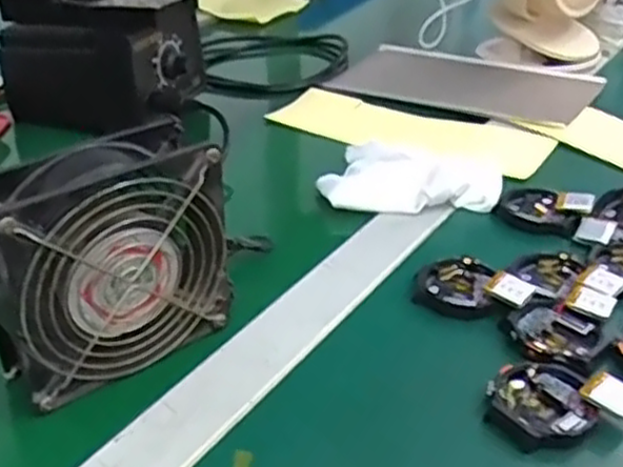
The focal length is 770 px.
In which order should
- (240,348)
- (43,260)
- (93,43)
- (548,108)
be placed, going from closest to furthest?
(43,260) → (240,348) → (93,43) → (548,108)

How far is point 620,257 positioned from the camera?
0.498 m

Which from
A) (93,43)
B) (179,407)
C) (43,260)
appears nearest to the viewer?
(43,260)

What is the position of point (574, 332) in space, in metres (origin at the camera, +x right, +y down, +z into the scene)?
(0.147, 0.056, 0.436)

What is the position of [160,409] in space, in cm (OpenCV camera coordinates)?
(-7.5, 8.8, 38.0)

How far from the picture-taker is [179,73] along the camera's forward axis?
0.682 meters

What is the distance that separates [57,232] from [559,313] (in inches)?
10.97

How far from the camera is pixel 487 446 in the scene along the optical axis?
1.257ft

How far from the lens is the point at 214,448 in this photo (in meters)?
0.362

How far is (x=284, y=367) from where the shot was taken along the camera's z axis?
0.412m

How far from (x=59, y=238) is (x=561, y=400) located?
256mm

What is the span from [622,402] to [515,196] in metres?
0.219

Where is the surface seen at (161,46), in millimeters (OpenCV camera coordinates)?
(-132, -165, 674)

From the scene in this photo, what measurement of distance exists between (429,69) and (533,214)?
0.351 metres

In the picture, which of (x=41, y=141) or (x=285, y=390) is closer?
(x=285, y=390)

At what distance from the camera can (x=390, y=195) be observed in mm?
554

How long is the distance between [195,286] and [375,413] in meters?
0.118

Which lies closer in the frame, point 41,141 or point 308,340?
point 308,340

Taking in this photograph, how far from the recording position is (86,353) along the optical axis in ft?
1.266

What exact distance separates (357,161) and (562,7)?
1.033 ft

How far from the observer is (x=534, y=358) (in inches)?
16.23

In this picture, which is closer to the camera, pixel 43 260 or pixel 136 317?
pixel 43 260

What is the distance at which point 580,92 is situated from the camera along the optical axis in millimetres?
777
